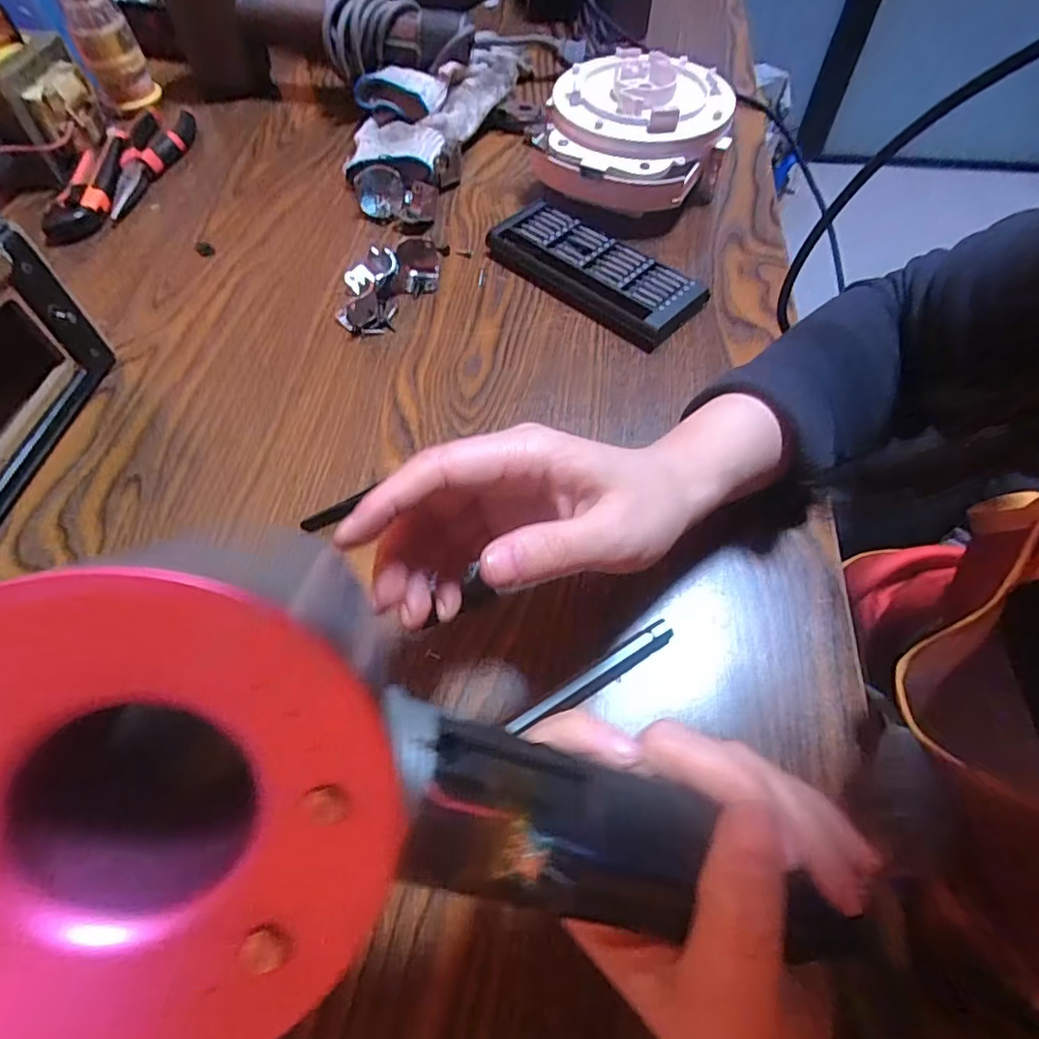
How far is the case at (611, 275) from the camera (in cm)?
42.1
